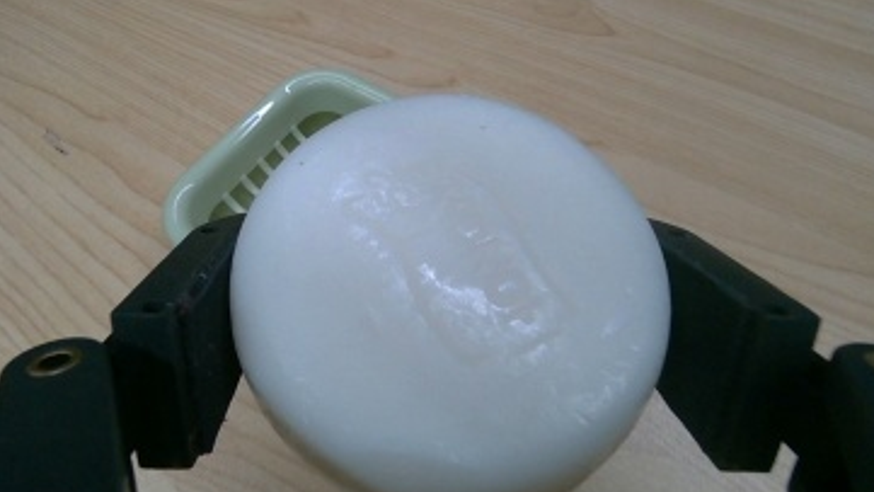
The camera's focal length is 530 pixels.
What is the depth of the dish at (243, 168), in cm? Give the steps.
Actual size ≈ 8.0 cm
Edges: (165, 226), (353, 76)
Apparent size = √((353 - 165)² + (226 - 76)²) = 241 px
Depth = focal length × actual size / apparent size = 530 × 8.0 / 241 = 17.6 cm
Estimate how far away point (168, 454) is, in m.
0.07
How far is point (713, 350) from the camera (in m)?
0.07
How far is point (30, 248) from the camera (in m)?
0.20
